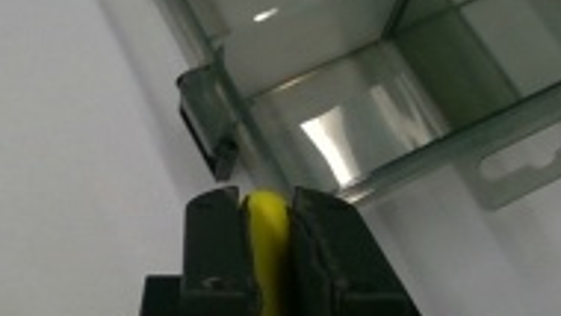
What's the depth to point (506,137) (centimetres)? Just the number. 17.3
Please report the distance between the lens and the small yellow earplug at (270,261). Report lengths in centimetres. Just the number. 9.0
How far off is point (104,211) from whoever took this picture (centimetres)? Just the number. 19.2
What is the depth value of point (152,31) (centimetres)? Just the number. 21.6
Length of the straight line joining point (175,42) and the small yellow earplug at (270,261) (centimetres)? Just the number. 14.0
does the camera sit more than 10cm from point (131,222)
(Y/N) Y
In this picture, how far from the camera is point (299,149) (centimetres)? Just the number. 20.4
